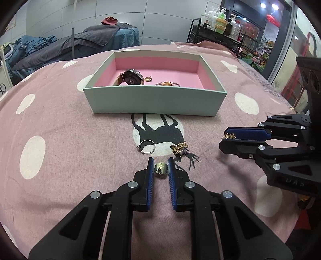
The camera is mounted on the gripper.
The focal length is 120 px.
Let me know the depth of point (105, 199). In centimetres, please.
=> 6.7 centimetres
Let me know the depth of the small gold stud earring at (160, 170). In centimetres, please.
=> 12.4 centimetres
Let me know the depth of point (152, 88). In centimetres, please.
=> 14.4 centimetres
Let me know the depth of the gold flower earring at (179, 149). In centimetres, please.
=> 14.2 centimetres
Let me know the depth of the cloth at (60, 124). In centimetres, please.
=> 14.5 centimetres
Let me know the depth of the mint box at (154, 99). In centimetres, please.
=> 16.0 centimetres
